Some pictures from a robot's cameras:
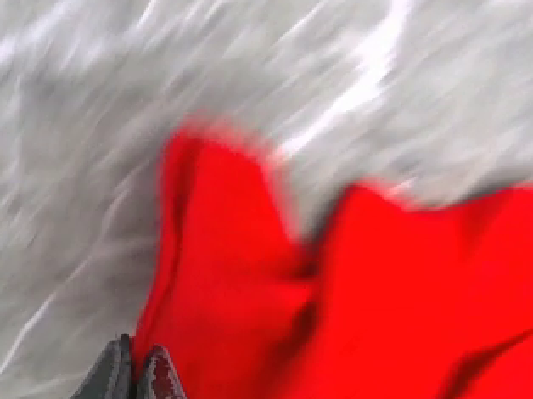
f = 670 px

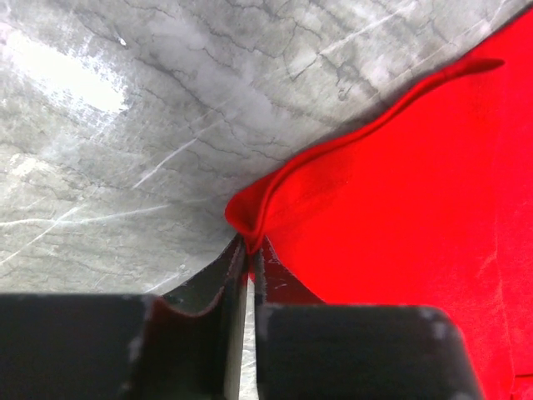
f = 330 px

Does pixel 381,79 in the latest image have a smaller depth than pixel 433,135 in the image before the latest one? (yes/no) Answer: yes
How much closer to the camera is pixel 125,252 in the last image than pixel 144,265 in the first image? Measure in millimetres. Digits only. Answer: 86
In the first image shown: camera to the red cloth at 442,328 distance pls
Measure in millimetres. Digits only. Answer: 276
